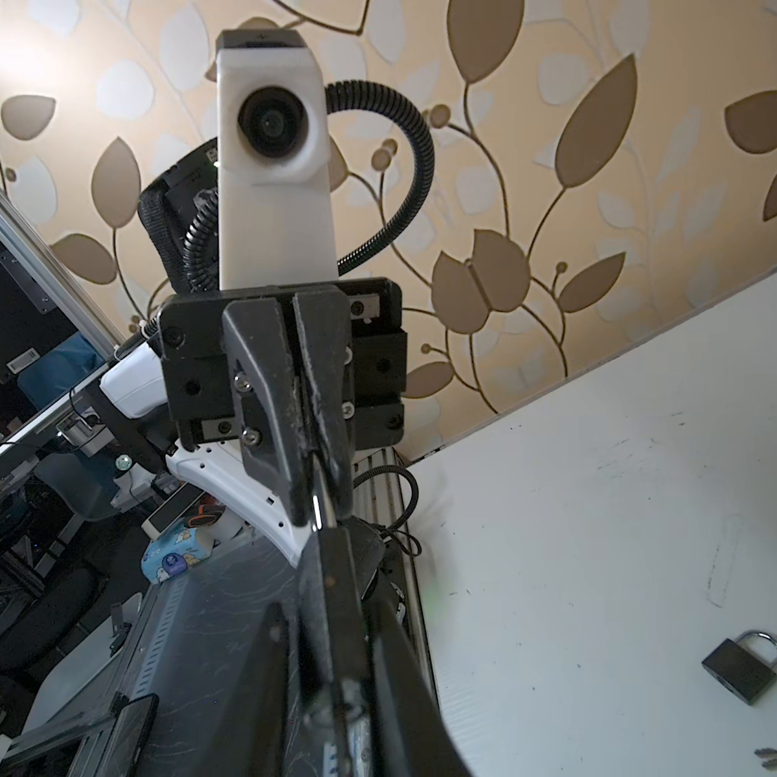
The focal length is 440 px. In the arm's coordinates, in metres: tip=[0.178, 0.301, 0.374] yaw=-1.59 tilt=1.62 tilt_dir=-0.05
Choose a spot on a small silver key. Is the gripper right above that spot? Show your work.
Small silver key: pixel (320, 500)
Spot straight below the gripper: (325, 626)
Gap right in the picture ≈ 0.007 m
Gap up in the picture ≈ 0.021 m
Picture right, in the arm's axes = (cos(yaw), sin(yaw)) = (cos(-1.59), sin(-1.59)) = (-0.019, -1.000)
Picture up, in the arm's axes = (-sin(yaw), cos(yaw)) = (1.000, -0.019)
Move = gap right × picture right + gap up × picture up = 0.007 × (-0.019, -1.000) + 0.021 × (1.000, -0.019) = (0.021, -0.007) m
New position = tip + move = (0.178, 0.301) + (0.021, -0.007) = (0.199, 0.294) m
Distance to move = √(0.021² + (-0.007)²) = 0.022 m
Lined up (within 0.02 m)? 0.022 ≥ 0.02, so no
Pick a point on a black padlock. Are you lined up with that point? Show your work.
Black padlock: pixel (743, 665)
Spot straight below the gripper: (325, 626)
Gap right in the picture ≈ 0.144 m
Gap up in the picture ≈ 0.144 m, after correcting for the viewing angle (in raw pixels, the point is below the landing spot)
Picture right, in the arm's axes = (cos(yaw), sin(yaw)) = (cos(-1.59), sin(-1.59)) = (-0.019, -1.000)
Picture up, in the arm's axes = (-sin(yaw), cos(yaw)) = (1.000, -0.019)
Move = gap right × picture right + gap up × picture up = 0.144 × (-0.019, -1.000) + 0.144 × (1.000, -0.019) = (0.141, -0.147) m
New position = tip + move = (0.178, 0.301) + (0.141, -0.147) = (0.319, 0.154) m
Distance to move = √(0.141² + (-0.147)²) = 0.204 m
Lined up (within 0.02 m)? 0.204 ≥ 0.02, so no
